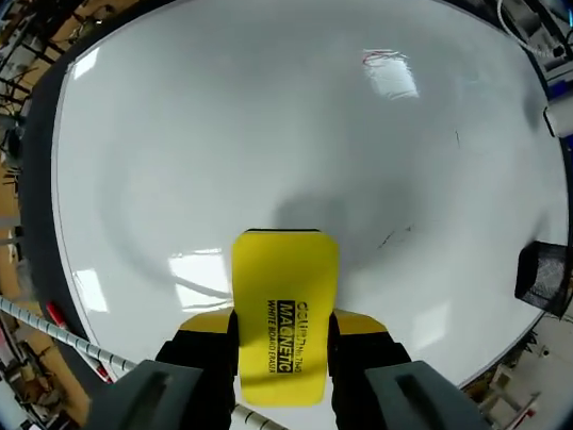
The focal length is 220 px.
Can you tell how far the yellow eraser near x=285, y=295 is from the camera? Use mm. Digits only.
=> 93
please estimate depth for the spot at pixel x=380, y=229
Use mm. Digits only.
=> 165
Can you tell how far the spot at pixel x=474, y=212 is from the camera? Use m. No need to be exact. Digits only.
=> 0.17
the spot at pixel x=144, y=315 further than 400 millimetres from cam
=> Nope.
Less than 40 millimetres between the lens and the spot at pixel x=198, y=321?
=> Nope.
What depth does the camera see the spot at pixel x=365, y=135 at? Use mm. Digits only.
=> 162
